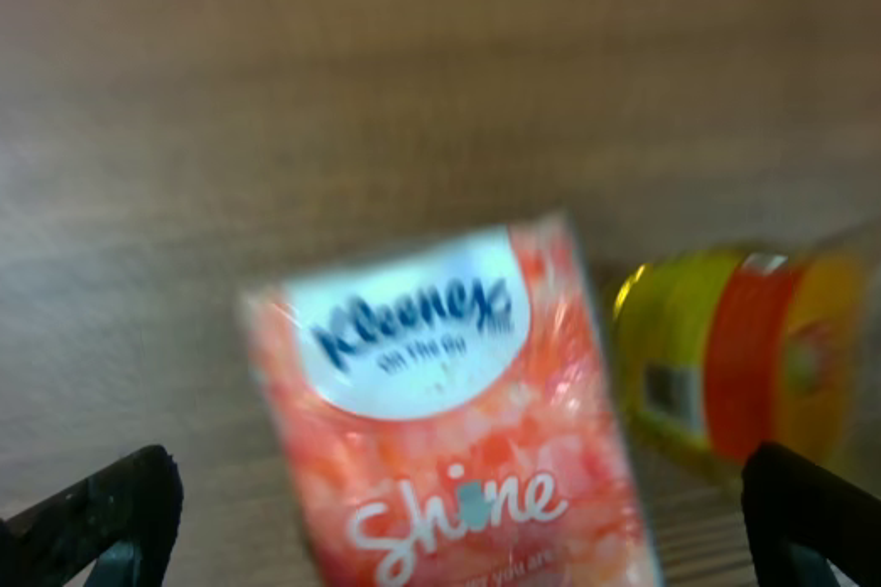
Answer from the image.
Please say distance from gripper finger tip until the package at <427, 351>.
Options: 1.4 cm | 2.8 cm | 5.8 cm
2.8 cm
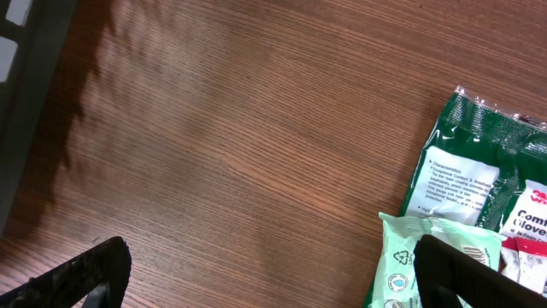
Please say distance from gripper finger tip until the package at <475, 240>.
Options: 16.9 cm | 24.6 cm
16.9 cm
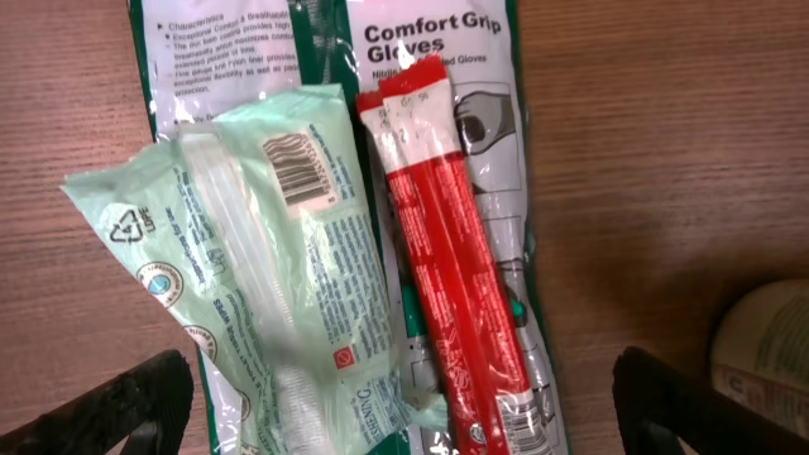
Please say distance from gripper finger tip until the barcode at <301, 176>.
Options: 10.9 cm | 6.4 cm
6.4 cm
